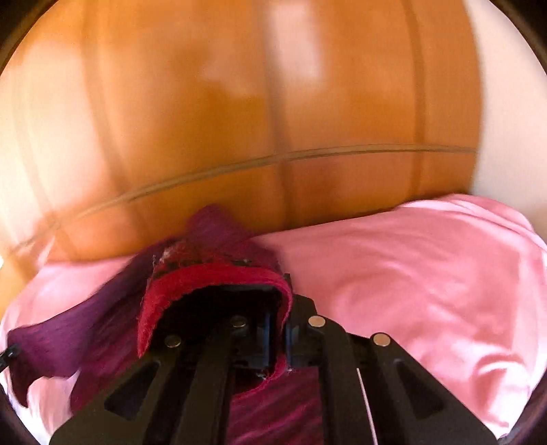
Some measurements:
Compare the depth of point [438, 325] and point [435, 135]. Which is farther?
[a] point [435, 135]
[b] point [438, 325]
[a]
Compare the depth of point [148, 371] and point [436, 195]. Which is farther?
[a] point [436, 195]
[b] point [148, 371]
[a]
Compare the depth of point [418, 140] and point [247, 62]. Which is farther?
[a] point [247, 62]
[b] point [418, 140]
[b]
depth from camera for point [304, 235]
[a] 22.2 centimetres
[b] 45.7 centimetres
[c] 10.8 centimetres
[b]
